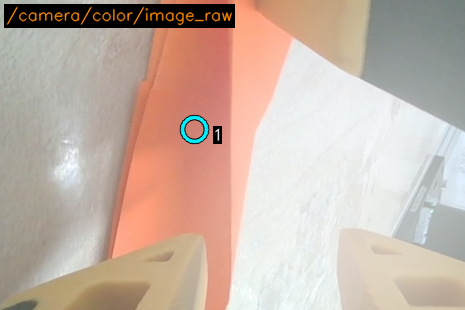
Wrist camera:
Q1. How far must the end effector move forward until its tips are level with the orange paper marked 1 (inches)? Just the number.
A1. 1.3

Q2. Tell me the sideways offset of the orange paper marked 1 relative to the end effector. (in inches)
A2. left by 0.8

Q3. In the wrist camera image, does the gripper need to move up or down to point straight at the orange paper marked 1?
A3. up

